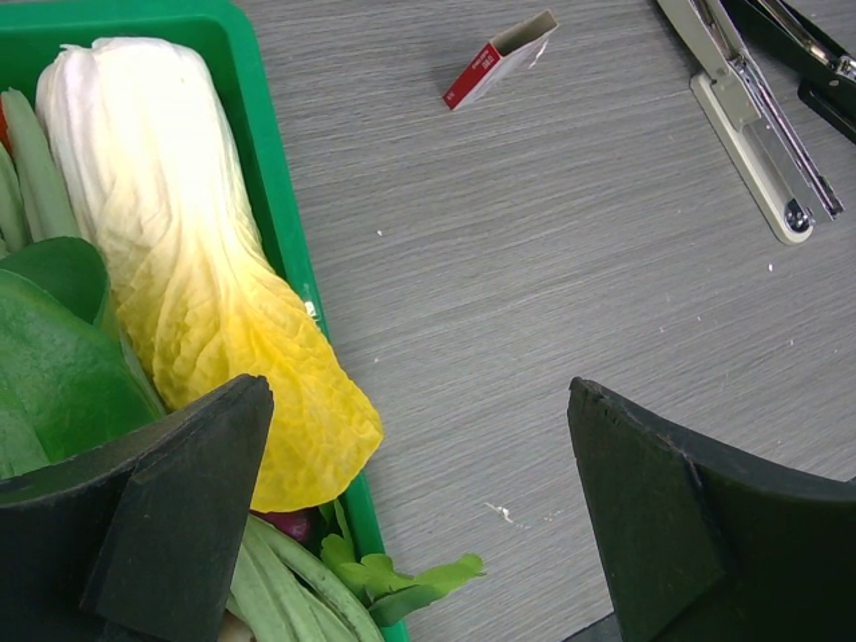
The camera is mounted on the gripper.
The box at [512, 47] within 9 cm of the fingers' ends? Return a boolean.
false
